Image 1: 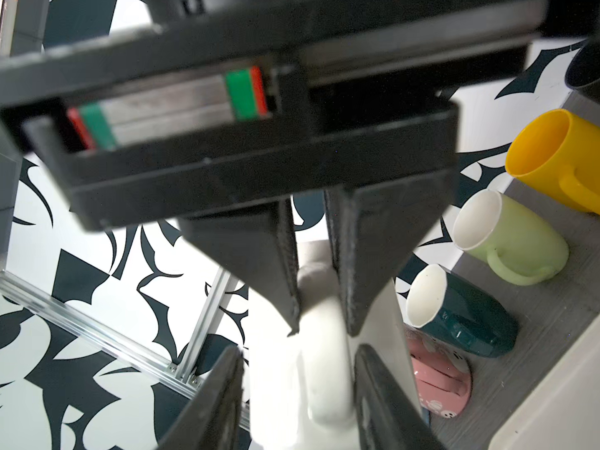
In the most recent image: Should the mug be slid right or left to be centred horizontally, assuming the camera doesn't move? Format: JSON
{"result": "left"}
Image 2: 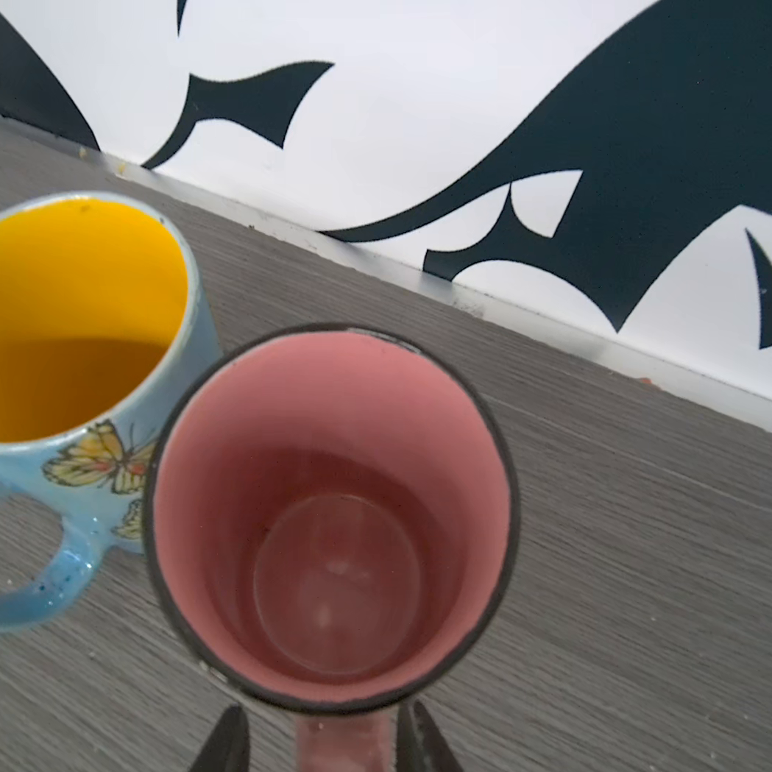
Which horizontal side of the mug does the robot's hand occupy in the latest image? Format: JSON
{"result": "right"}
